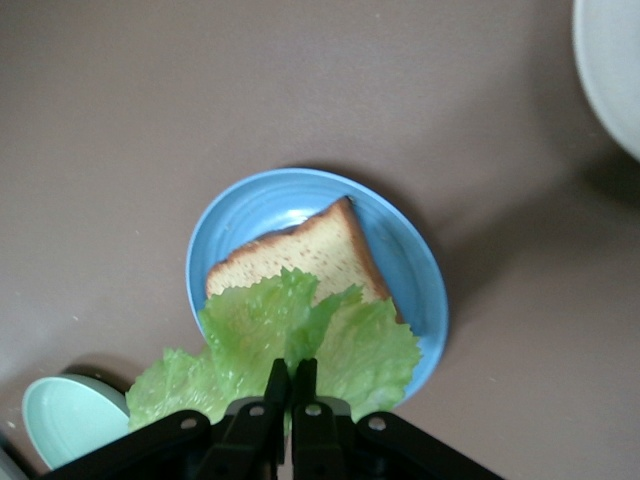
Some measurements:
1. In this picture, how far from the camera is the round blue plate near (250, 204) in cm? Use a full sentence.
Looking through the camera, the round blue plate near (250, 204) is about 28.9 centimeters away.
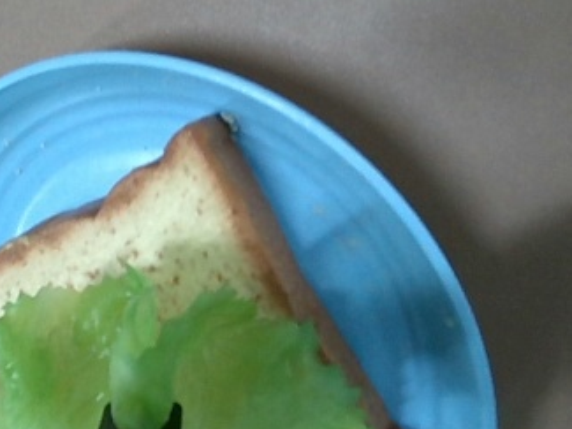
2. In this picture, how far from the camera is the plate near (363, 231) in cm? Use a full sentence.
Looking through the camera, the plate near (363, 231) is about 19.0 centimeters away.
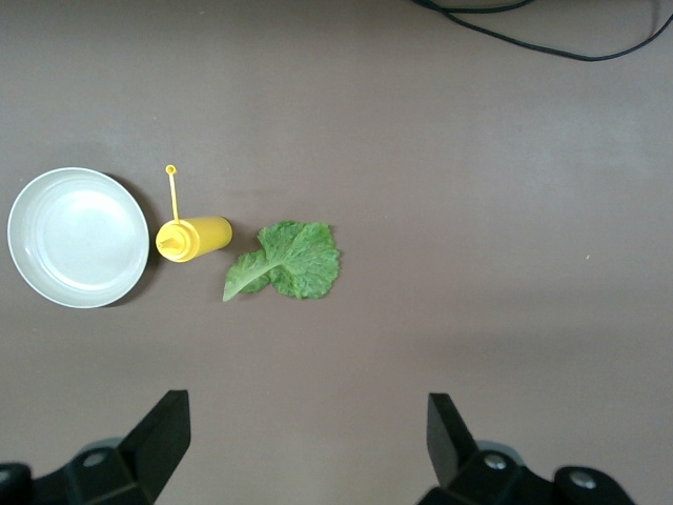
3. In this picture, how far from the camera is the lettuce near (304, 260) in cm? Use a full sentence.
Looking through the camera, the lettuce near (304, 260) is about 57.1 centimeters away.
